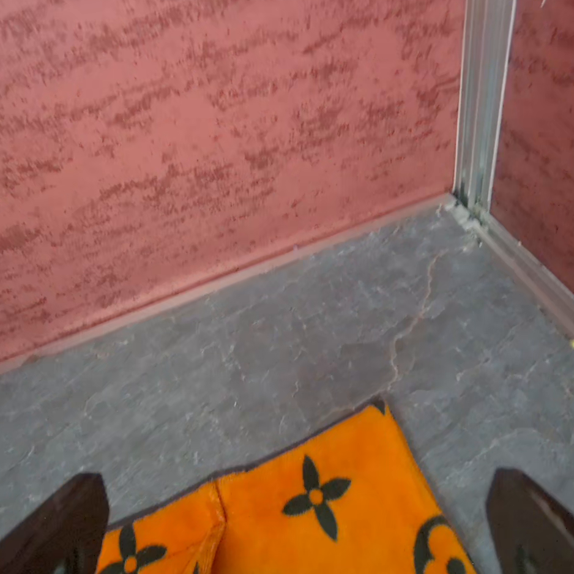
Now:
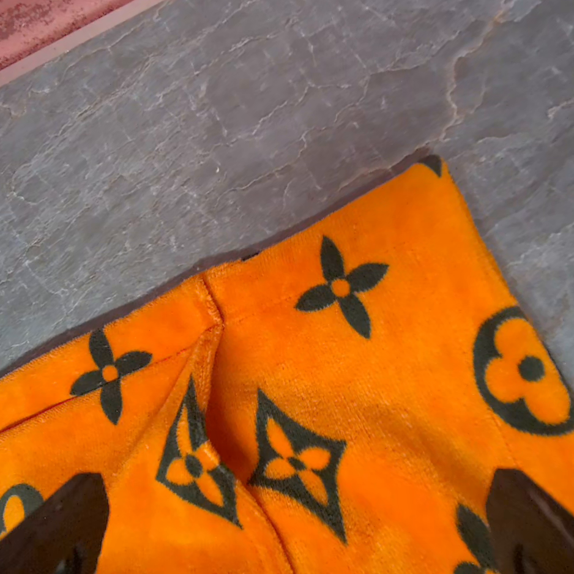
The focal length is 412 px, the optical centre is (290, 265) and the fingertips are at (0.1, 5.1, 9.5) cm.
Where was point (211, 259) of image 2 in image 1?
[222, 471]
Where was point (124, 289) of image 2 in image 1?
[152, 493]
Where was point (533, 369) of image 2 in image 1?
[457, 570]
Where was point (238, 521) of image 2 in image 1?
out of view
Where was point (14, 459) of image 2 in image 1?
out of view
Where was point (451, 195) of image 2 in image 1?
[393, 429]
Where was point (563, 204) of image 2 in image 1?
[472, 440]
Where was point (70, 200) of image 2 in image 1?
[125, 420]
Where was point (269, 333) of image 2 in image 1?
[260, 533]
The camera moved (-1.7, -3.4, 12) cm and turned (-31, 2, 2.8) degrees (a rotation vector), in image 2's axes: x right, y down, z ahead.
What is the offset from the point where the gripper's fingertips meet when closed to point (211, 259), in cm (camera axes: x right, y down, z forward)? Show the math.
Same point in image 1: (222, 471)
Lens distortion: small, but non-square pixels can throw off triangulation
Depth by eye ~ 26.2 cm
Right of the camera = (x - centre x) * depth / focal length = (211 - 290) * 26.2 / 412 = -5.0 cm
Down from the camera = (y - centre y) * depth / focal length = (259 - 265) * 26.2 / 412 = -0.4 cm
Offset = (right, down, depth) - fingertips = (-5.0, -0.4, 26.2) - (0.1, 5.1, 9.5) = (-5.1, -5.5, 16.7) cm
Between the fingers? no
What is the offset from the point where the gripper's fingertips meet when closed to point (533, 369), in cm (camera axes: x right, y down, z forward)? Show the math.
Same point in image 1: (457, 570)
Lens distortion: small
Corrected for the turn = (457, 570) rotated by (31, -2, -2.8) degrees = (418, 297)
Shift in x = 418 - 533 = -115 px
Pixels from centre = 418 - 290 = 128 px
Depth = (focal length * move right - pixels from centre * move ahead) / shift = (412 * (-1.7) - 128 * 12) / (-115) = (-700.4 - 1536) / (-115) = -2236.4 / (-115) = 19.4 cm
Right of the camera ~ 11.4 cm
Down from the camera ~ 4.6 cm
Offset = (right, down, depth) - fingertips = (11.4, 4.6, 19.4) - (0.1, 5.1, 9.5) = (11.3, -0.5, 9.9) cm
Between the fingers? no
